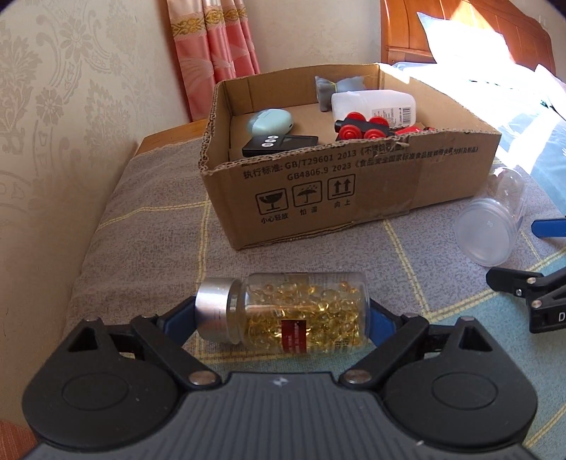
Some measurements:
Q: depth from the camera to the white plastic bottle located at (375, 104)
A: 23.9 cm
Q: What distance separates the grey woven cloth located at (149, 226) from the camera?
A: 23.0 cm
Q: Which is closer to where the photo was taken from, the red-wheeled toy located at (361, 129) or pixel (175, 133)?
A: The red-wheeled toy located at (361, 129)
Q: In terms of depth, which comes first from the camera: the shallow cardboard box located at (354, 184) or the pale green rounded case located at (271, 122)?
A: The shallow cardboard box
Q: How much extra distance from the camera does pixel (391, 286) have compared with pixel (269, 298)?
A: 3.8 cm
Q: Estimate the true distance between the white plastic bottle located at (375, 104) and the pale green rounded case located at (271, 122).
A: 11.6 cm
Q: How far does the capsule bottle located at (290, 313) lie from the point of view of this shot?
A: 12.8 cm
